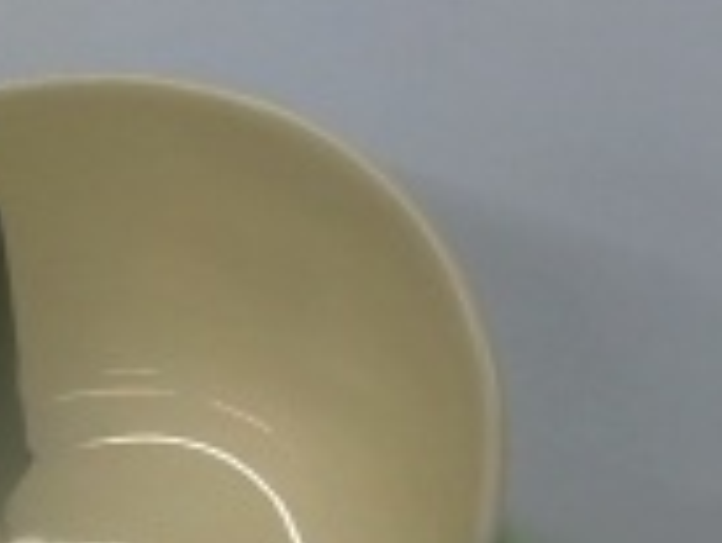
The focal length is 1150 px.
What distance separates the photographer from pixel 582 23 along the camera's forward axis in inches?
10.32

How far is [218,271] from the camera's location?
182 mm

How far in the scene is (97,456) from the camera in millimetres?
202

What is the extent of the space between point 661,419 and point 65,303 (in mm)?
102

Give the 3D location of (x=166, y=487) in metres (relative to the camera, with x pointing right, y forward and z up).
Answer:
(-0.032, 0.196, -0.035)

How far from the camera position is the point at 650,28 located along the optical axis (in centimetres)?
25.8

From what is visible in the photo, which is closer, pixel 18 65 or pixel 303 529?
pixel 303 529

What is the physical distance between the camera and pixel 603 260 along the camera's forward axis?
0.719 feet

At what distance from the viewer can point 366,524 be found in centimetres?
17.9

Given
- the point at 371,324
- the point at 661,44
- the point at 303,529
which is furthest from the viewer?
the point at 661,44

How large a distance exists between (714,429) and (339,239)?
78 millimetres

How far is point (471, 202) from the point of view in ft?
0.762

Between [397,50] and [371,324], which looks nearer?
[371,324]

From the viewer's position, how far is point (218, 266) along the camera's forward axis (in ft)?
0.597

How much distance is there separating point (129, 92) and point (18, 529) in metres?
0.077

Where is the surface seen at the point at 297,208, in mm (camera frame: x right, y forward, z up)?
(-9, 166, 9)

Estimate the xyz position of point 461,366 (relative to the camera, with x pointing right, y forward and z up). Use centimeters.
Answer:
(1.2, 14.1, -1.1)

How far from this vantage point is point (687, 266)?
0.709ft

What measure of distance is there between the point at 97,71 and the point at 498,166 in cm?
9.9

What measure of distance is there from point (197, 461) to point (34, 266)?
42mm

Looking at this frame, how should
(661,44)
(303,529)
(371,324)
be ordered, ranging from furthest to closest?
1. (661,44)
2. (303,529)
3. (371,324)
